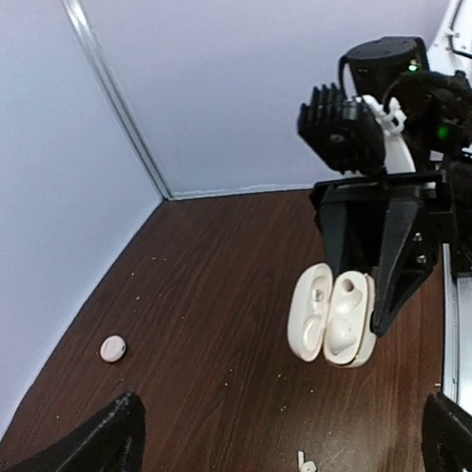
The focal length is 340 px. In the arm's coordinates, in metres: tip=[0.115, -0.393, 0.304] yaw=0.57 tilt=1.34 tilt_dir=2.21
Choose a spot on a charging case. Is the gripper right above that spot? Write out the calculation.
Charging case: at (329, 313)
Spot straight below the gripper: below the image
Gap right in the image: about 0.011 m
Gap up in the image: about 0.078 m
Image right, in the arm's axes = (cos(yaw), sin(yaw)) = (cos(0.57), sin(0.57)) = (0.842, 0.540)
Image up, in the arm's axes = (-sin(yaw), cos(yaw)) = (-0.540, 0.842)
Move = gap right * image right + gap up * image up = 0.011 * (0.842, 0.540) + 0.078 * (-0.540, 0.842) = (-0.033, 0.072) m
Target = tip + move = (0.115, -0.393) + (-0.033, 0.072) = (0.082, -0.321) m
Distance to move = sqrt((-0.033)^2 + 0.072^2) = 0.079 m
Lined up (within 0.02 m)? 0.079 >= 0.02, so no
